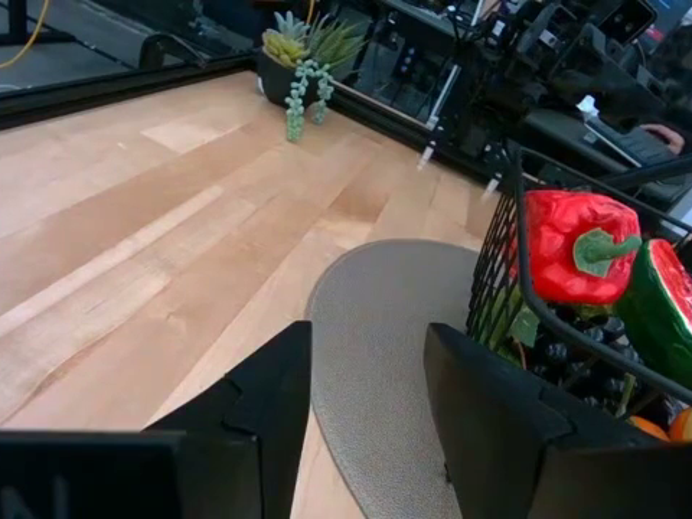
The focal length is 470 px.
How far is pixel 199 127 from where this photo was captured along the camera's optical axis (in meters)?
0.51

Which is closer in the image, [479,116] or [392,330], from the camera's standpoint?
[392,330]

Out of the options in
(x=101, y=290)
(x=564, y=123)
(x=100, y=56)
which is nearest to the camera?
(x=101, y=290)

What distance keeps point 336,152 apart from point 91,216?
349 mm

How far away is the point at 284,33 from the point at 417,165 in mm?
266

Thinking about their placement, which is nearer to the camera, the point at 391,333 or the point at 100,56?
the point at 391,333

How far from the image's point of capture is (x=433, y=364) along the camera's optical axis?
99 millimetres

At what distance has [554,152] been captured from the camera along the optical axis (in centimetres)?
101.4

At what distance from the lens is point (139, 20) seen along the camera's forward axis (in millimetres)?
3650

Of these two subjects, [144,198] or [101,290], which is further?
[144,198]

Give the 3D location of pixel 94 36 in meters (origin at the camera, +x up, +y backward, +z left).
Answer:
(1.541, -3.155, 1.742)

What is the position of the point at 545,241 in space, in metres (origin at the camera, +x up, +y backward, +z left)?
(0.011, -0.284, -0.119)

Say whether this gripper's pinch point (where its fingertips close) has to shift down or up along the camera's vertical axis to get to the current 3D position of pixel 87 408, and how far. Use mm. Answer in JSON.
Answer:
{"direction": "down", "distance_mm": 50}

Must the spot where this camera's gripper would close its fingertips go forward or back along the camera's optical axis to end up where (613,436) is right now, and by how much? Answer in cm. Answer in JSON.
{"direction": "back", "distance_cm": 5.1}

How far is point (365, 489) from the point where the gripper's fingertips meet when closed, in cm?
16.3

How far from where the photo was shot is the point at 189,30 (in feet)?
11.24

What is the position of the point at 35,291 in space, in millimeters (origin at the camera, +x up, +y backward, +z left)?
(-18, -254, 175)

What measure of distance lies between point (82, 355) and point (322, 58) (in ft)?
1.74

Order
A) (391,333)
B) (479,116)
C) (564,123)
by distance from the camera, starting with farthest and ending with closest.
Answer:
1. (564,123)
2. (479,116)
3. (391,333)

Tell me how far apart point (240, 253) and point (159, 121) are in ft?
0.71

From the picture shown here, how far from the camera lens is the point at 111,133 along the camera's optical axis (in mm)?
424

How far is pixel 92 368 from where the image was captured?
0.761ft

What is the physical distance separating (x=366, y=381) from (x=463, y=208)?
1.228ft

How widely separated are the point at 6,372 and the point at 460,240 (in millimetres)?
439

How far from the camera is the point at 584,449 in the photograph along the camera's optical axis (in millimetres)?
54

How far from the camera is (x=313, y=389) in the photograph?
27.9cm

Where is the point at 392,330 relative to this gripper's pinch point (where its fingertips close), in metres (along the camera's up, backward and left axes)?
(-0.034, -0.245, -0.029)
